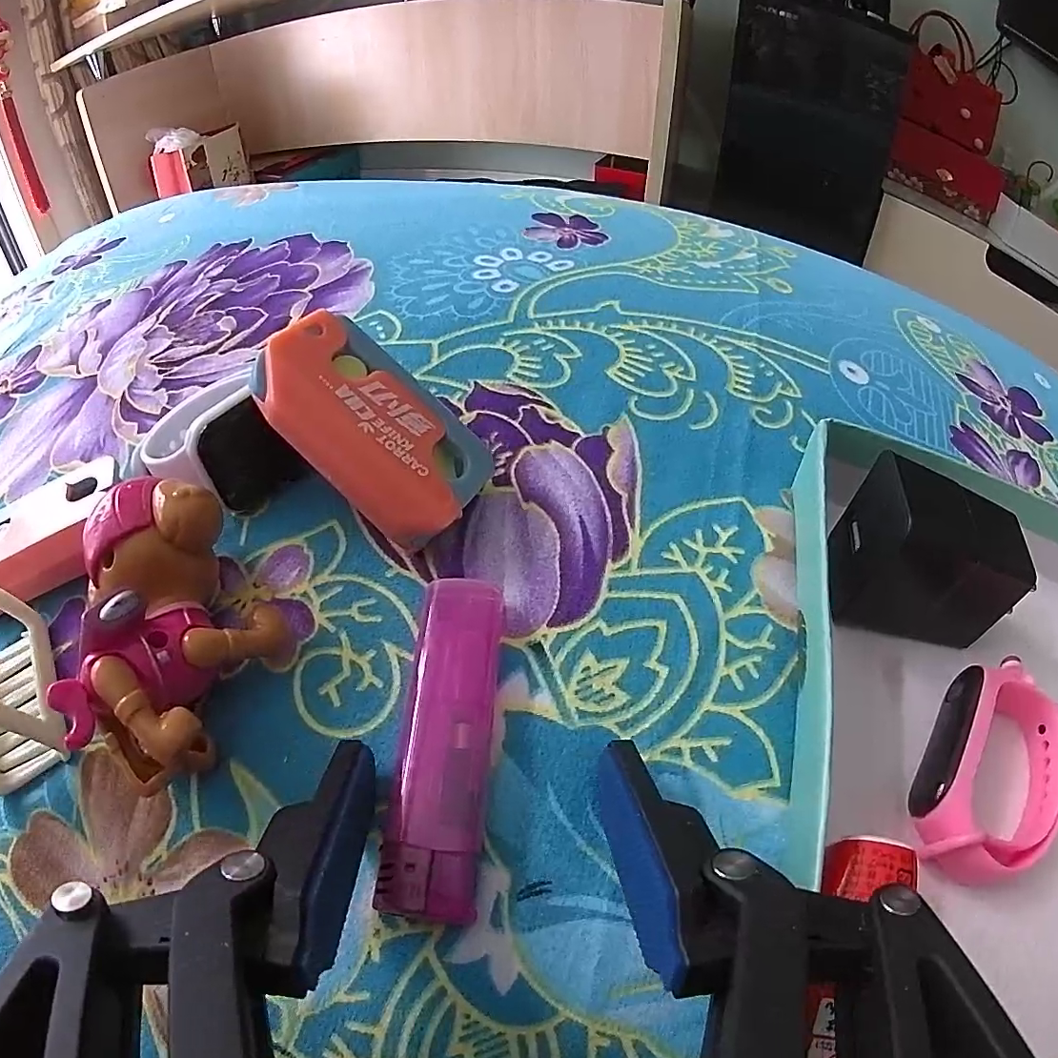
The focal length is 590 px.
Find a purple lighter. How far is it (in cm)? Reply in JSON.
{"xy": [446, 742], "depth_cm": 12.0}
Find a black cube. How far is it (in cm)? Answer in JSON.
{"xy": [927, 561], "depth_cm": 10.8}
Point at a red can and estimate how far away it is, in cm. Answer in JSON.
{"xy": [865, 876], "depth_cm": 8.6}
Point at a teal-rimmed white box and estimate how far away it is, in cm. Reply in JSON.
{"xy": [813, 561], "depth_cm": 12.5}
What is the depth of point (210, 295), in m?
0.247
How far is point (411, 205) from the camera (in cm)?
29.1
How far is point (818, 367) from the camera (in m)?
0.199
